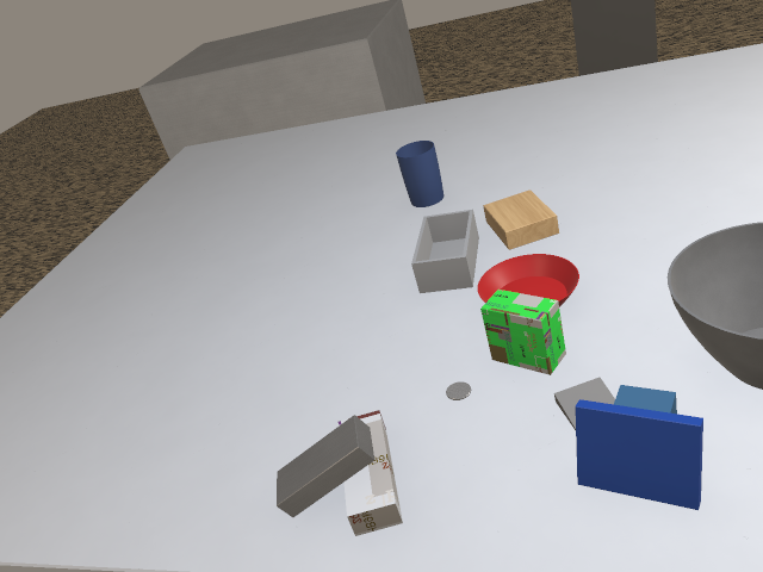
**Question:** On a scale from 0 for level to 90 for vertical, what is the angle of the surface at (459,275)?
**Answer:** 90 degrees

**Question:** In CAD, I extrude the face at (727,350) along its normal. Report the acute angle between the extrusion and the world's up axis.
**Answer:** 68 degrees

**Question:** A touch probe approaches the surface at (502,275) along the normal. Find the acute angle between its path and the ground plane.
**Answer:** 36 degrees

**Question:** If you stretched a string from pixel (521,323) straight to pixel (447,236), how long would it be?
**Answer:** 30.5 cm

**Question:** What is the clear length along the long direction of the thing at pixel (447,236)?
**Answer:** 11.1 cm

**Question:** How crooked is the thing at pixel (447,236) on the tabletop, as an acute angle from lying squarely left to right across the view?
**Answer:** 80 degrees

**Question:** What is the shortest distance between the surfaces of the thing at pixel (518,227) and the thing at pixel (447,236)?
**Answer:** 2.2 cm

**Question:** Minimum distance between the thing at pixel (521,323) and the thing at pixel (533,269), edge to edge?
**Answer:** 2.2 cm

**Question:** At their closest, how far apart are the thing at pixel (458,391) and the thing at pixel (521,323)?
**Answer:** 4.2 cm

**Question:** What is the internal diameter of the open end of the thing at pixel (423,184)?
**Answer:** 5.6 cm

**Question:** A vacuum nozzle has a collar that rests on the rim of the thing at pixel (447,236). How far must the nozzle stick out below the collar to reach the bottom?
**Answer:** 4.0 cm

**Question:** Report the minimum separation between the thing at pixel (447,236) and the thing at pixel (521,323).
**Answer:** 12.1 cm

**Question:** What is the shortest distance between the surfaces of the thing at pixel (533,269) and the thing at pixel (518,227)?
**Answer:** 5.9 cm

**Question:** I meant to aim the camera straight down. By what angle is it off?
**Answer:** 59 degrees

